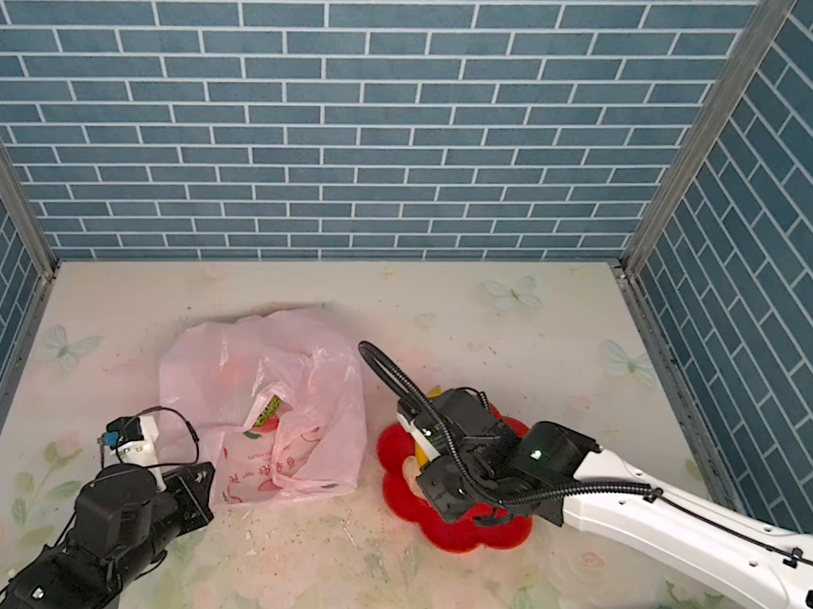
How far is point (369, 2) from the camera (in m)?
0.883
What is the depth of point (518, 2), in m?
0.882
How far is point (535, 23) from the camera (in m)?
0.906
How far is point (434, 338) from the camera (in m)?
1.122
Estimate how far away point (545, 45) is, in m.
0.933
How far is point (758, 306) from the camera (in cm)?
92.4
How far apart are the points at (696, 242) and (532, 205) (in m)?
0.284
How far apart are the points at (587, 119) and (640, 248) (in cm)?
34.4
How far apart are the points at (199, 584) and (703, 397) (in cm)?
89.4
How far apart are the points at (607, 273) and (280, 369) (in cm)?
74.8
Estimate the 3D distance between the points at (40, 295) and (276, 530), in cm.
70.3
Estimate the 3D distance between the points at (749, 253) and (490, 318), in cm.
41.3
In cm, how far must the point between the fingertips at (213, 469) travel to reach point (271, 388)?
14.4
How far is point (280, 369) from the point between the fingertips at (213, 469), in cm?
17.1
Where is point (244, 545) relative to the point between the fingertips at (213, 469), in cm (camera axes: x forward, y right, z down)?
10.5, 2.6, 13.4
